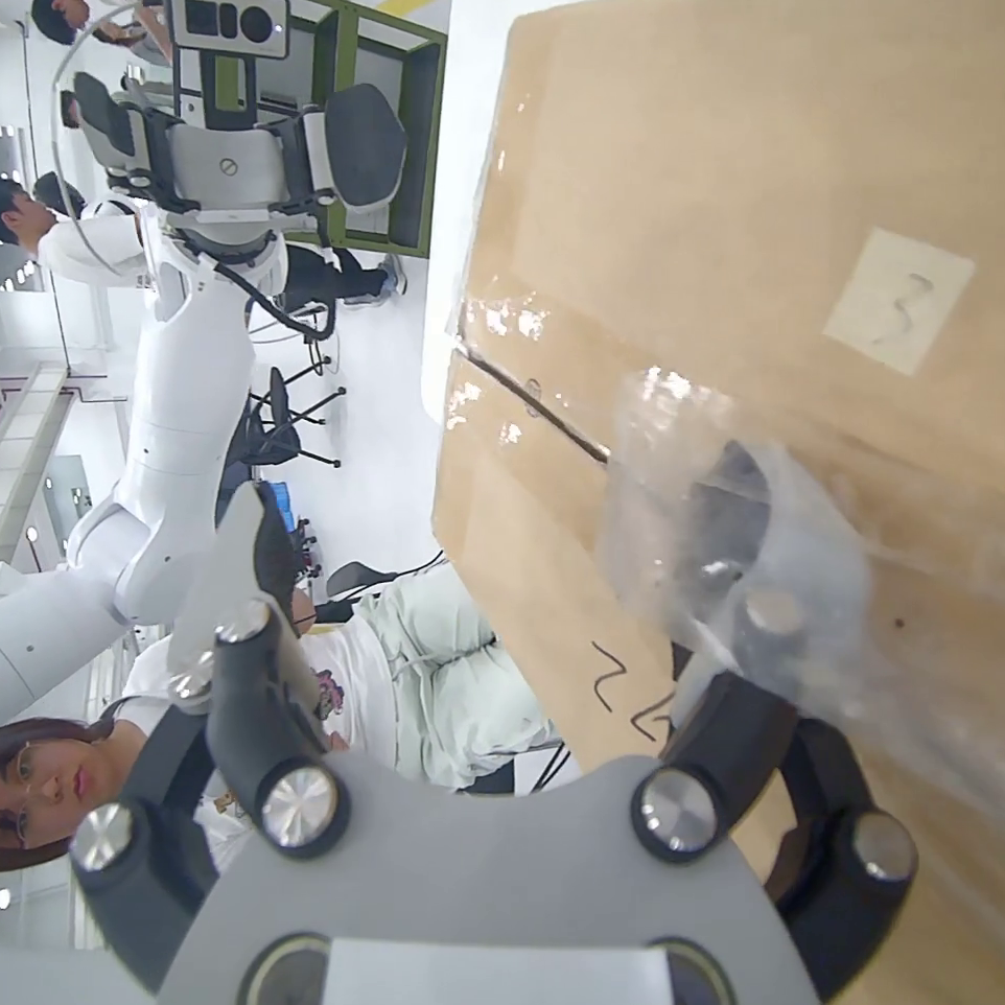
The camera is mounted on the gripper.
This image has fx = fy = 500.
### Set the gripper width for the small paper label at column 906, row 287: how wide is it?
About 1.7 centimeters

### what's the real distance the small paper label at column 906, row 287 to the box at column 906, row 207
About 1.3 centimeters

